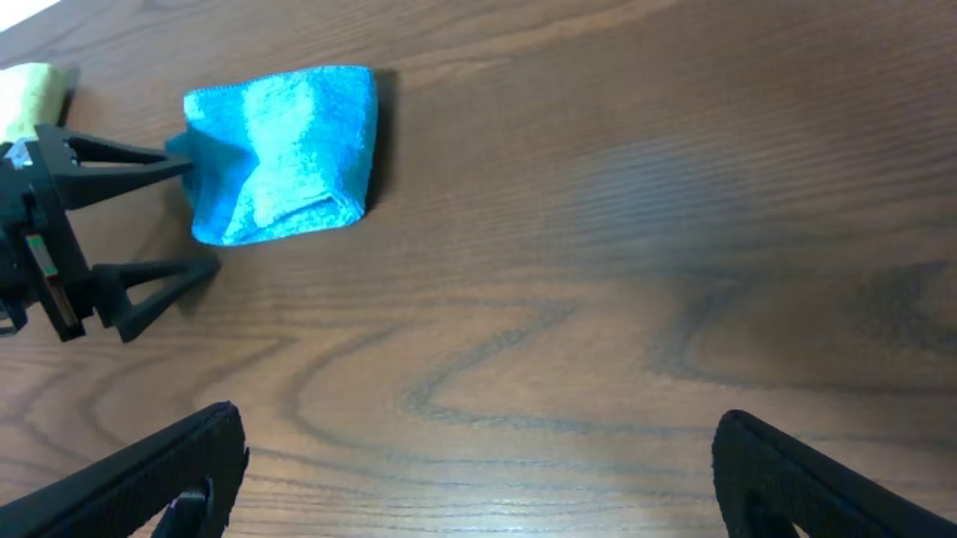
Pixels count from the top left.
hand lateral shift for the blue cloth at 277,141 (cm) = 13.8 left
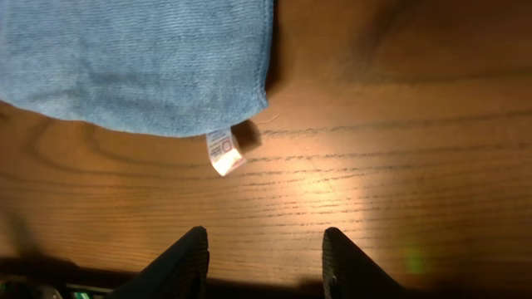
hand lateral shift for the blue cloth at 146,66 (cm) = 8.5 left
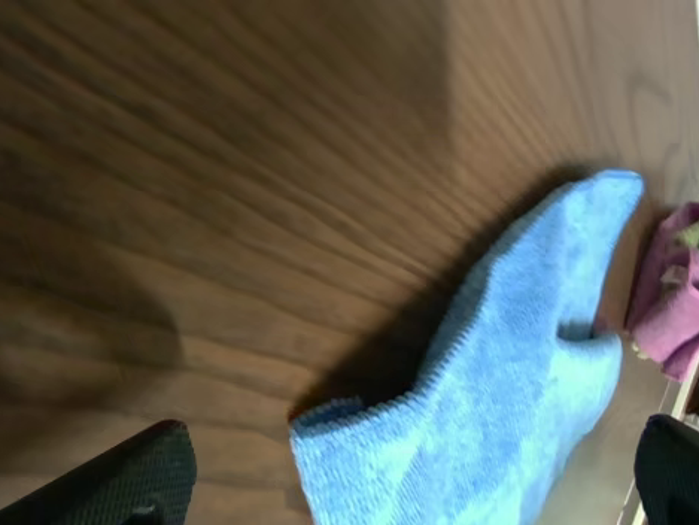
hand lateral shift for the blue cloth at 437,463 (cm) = 1.4 right
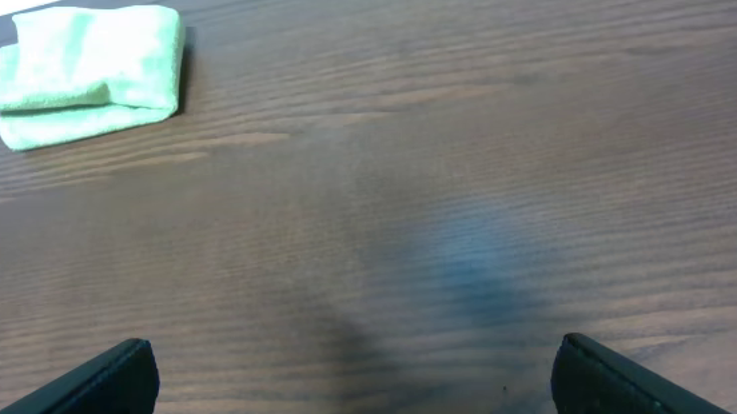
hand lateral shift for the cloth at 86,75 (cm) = 20.8 left
